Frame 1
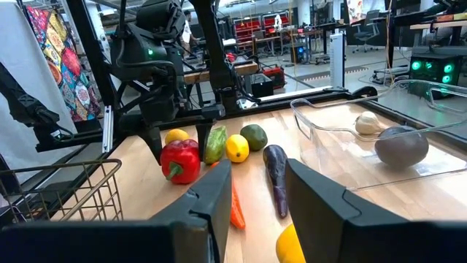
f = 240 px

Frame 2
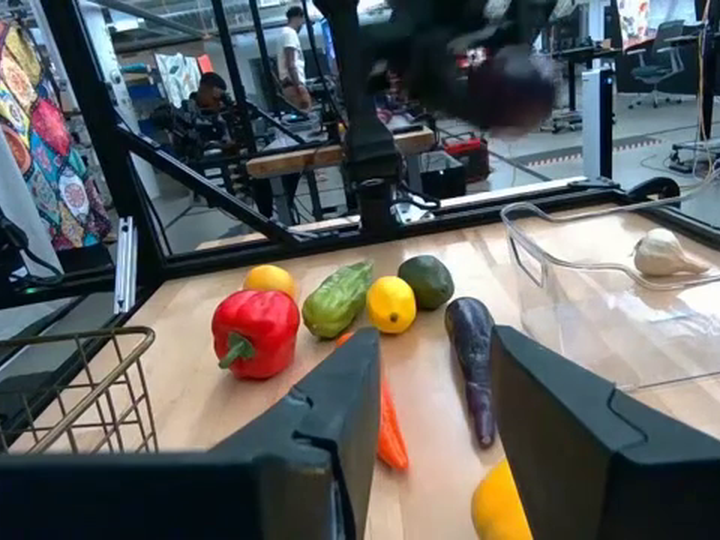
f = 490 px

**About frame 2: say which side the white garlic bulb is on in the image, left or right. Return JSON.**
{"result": "right"}

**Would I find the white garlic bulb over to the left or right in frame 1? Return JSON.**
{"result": "right"}

